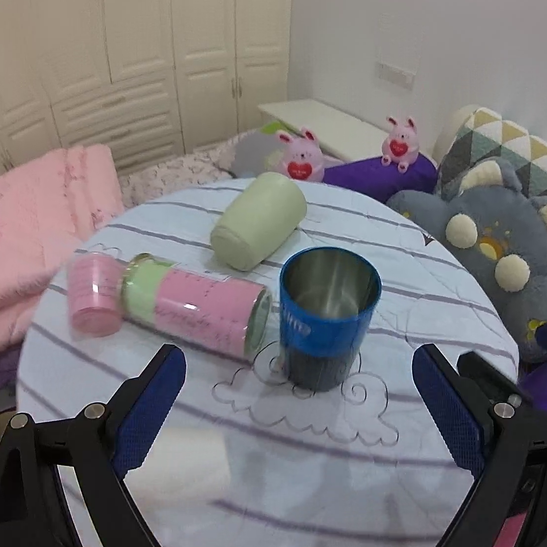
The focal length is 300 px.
<question>If this photo were mirrored horizontally, would the grey plush bear appear to the right or left of the pale green cup?</question>
<answer>left</answer>
<question>With +z pointing forward from the camera, does the grey plush bear have the lesser z coordinate compared with the pale green cup?</question>
<answer>no</answer>
<question>For a grab at the centre of this view, which way should the robot correct to get the grey plush bear, right or left?</question>
<answer>right</answer>
<question>A list sorted from nearest to farthest from the camera puts the pale green cup before the grey plush bear. Is that order wrong or correct?</question>
<answer>correct</answer>
